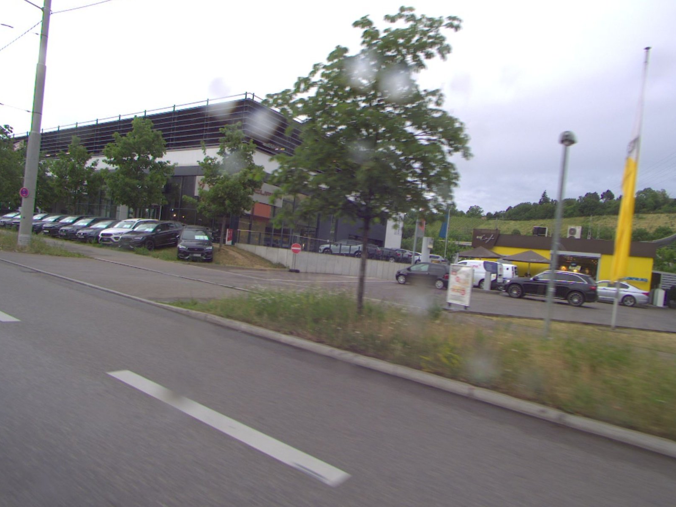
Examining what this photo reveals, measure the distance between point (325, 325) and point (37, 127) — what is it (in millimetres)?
18780

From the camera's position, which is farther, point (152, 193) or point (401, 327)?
point (152, 193)

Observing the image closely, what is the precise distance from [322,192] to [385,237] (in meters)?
51.4

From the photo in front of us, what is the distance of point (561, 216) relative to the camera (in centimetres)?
755

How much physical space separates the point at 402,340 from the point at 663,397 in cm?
361

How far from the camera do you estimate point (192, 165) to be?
1593 inches

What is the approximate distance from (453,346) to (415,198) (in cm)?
281

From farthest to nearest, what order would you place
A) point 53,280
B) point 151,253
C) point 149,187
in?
point 149,187 → point 151,253 → point 53,280

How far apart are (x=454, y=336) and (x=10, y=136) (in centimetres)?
2473

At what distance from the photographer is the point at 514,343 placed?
6.96 metres

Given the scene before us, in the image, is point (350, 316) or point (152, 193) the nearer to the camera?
point (350, 316)

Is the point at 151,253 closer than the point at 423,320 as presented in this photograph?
No

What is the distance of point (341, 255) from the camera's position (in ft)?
97.1

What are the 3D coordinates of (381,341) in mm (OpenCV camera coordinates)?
(747, 1435, 7049)

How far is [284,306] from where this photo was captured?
920 centimetres

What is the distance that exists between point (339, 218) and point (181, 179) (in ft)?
117

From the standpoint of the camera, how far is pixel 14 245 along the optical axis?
18.9 meters

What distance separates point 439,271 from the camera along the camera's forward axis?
23.3 m

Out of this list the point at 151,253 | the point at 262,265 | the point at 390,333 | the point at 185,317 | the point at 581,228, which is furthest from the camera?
the point at 581,228

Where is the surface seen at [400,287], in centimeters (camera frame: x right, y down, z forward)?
(320, 170, 2128)

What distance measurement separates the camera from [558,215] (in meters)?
7.57

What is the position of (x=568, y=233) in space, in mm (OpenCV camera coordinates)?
(19184, -1587, 34495)

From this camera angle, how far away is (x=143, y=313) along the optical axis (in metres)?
8.59
